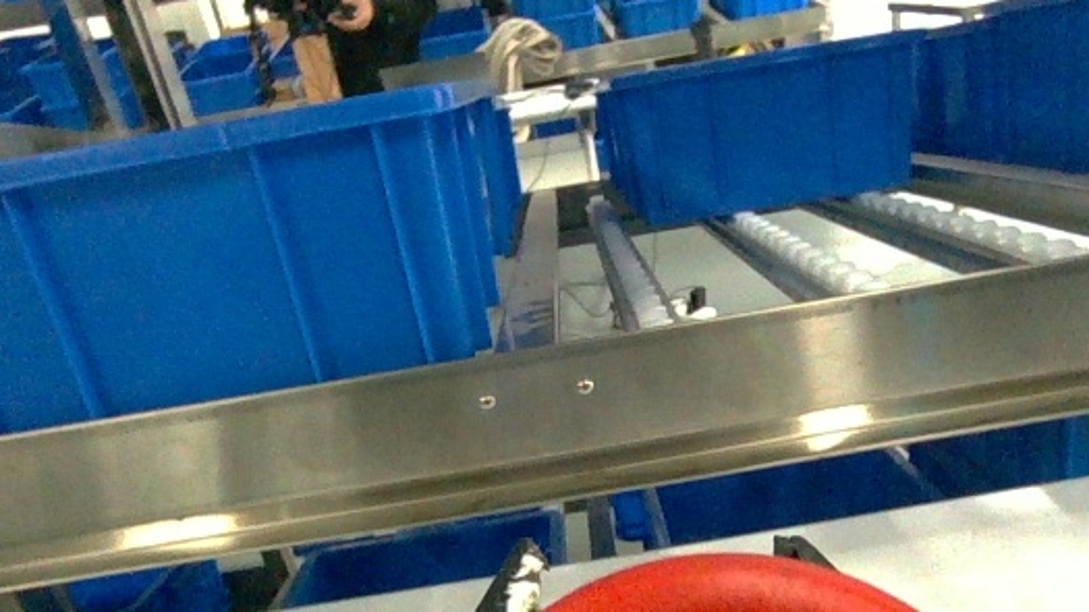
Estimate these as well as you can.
(1) is the large blue bin seen at [791, 125] over 0.07 metres wide
Yes or no?
Solution: Yes
(2) What does the large blue bin seen at [791, 125] measure lengthwise?
Solution: About 0.340 metres
(3) Checking: how far is the large blue bin seen at [791, 125] from my camera right now?
Solution: About 0.935 metres
